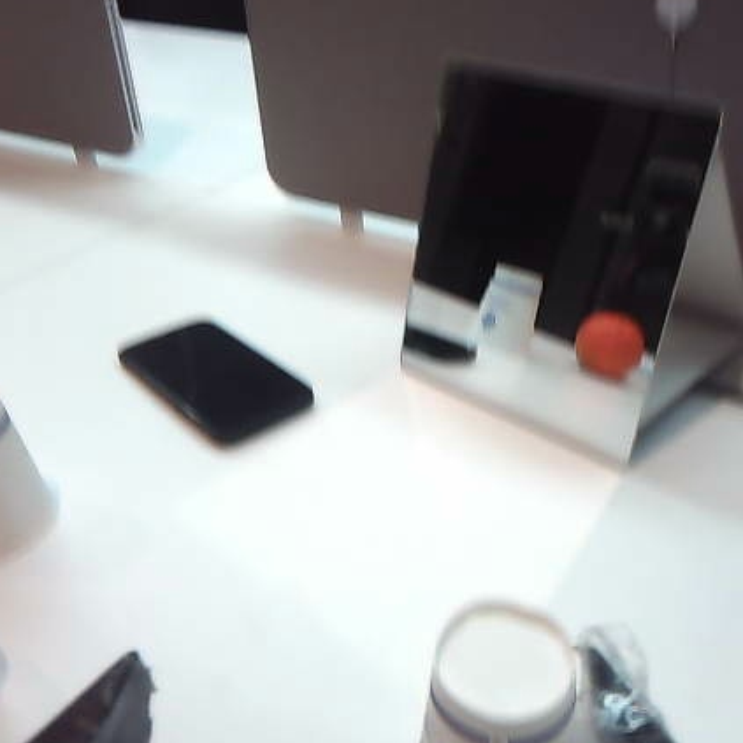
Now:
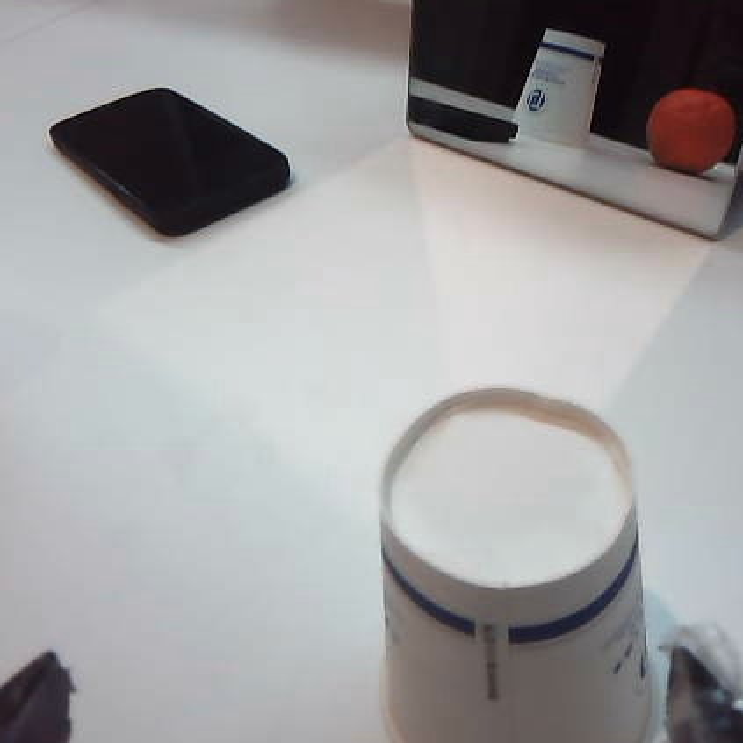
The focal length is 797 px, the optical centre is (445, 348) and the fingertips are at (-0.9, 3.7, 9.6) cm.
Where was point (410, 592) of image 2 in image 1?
[448, 720]
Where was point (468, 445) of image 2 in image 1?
[483, 636]
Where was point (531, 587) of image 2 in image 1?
[520, 717]
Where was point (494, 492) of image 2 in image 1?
[498, 664]
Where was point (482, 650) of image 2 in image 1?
out of view
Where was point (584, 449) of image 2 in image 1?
[547, 641]
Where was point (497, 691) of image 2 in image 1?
out of view
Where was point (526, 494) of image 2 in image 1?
[515, 665]
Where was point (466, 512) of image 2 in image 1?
[482, 674]
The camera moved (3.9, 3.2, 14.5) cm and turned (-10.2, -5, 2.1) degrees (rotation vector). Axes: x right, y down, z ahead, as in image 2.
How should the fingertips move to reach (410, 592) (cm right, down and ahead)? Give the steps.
In image 1: (448, 720)
Lens distortion: small
Corrected for the turn = (448, 720) rotated by (10.2, 5, -2.1) degrees = (526, 559)
Disparity in x = 526 - 410 = 116 px
Pixels from centre = 526 - 445 = 81 px
Depth = (focal length × move right - pixels from centre × move ahead) / disparity = (797 × 3.9 - 81 × 14.5) / 116 = (3108.3 - 1174.5) / 116 = 1933.8 / 116 = 16.7 cm
Right of the camera = (x - centre x) × depth / focal length = (410 - 445) × 16.7 / 797 = -0.7 cm
Down from the camera = (y - centre y) × depth / focal length = (592 - 348) × 16.7 / 797 = 5.1 cm
Offset = (right, down, depth) - fingertips = (-0.7, 5.1, 16.7) - (-0.9, 3.7, 9.6) = (0.2, 1.4, 7.1) cm
Between the fingers? no
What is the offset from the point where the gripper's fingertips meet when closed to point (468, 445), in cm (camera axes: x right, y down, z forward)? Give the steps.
In image 1: (483, 636)
Lens distortion: small
Corrected for the turn = (483, 636) rotated by (10.2, 5, -2.1) degrees = (558, 483)
Disparity in x = 558 - 468 = 90 px
Pixels from centre = 558 - 445 = 113 px
Depth = (focal length × move right - pixels from centre × move ahead) / disparity = (797 × 3.9 - 113 × 14.5) / 90 = (3108.3 - 1638.5) / 90 = 1469.8 / 90 = 16.3 cm
Right of the camera = (x - centre x) × depth / focal length = (468 - 445) × 16.3 / 797 = 0.5 cm
Down from the camera = (y - centre y) × depth / focal length = (445 - 348) × 16.3 / 797 = 2.0 cm
Offset = (right, down, depth) - fingertips = (0.5, 2.0, 16.3) - (-0.9, 3.7, 9.6) = (1.4, -1.7, 6.7) cm
Between the fingers? no
